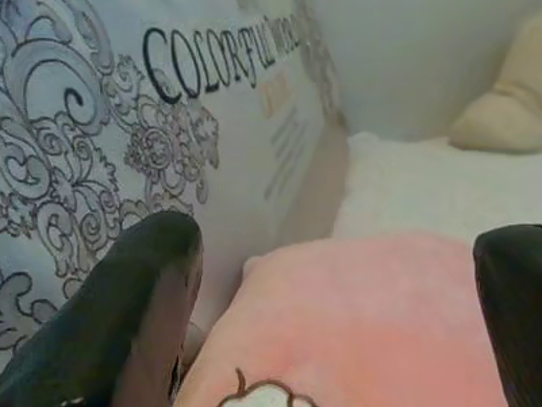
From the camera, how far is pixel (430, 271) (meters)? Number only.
0.381
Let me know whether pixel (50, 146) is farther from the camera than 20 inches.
No.
